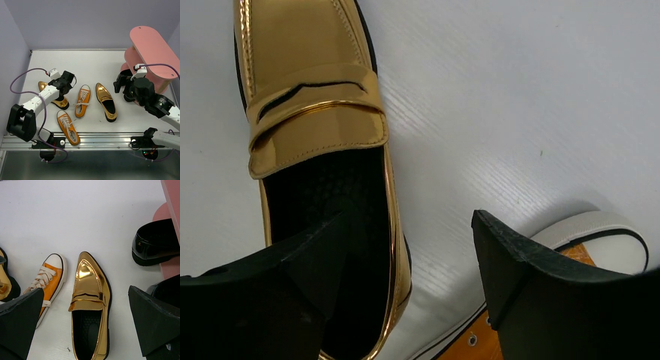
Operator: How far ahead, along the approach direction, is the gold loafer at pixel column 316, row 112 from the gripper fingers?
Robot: 1.8 in.
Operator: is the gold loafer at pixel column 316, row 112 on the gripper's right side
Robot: No.
